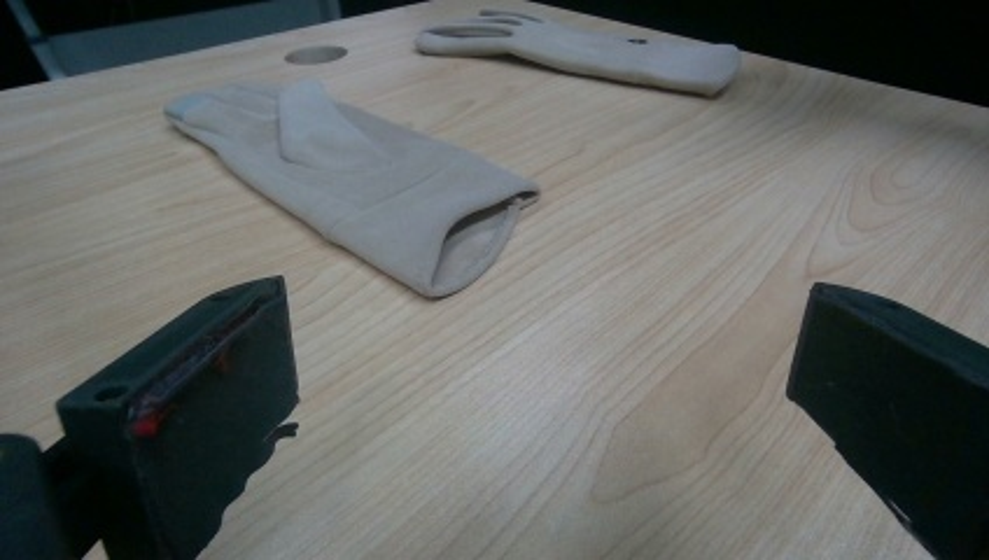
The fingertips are 47 mm off the table.
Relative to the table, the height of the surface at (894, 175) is 0 mm.
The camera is 127 mm above the table.
